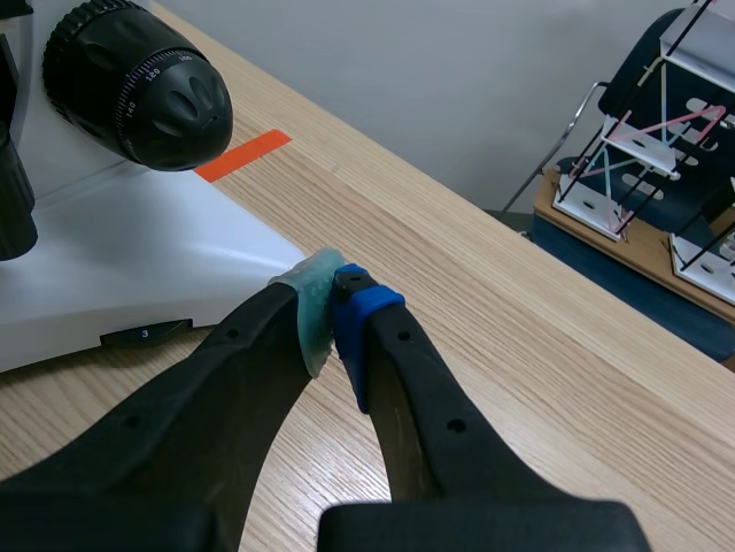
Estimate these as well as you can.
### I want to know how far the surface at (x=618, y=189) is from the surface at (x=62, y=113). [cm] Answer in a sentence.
The Euclidean distance from the surface at (x=618, y=189) to the surface at (x=62, y=113) measures 110.6 cm.

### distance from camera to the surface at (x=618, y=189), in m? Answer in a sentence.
Seen from the camera, the surface at (x=618, y=189) lies at a depth of 1.031 m.

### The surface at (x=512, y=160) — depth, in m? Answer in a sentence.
The distance between the lens and the surface at (x=512, y=160) is 1.277 m.

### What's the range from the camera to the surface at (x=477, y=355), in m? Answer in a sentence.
From where the picture was taken, the surface at (x=477, y=355) is about 0.306 m away.

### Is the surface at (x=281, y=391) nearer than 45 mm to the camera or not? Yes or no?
No

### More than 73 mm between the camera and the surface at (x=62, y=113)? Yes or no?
Yes

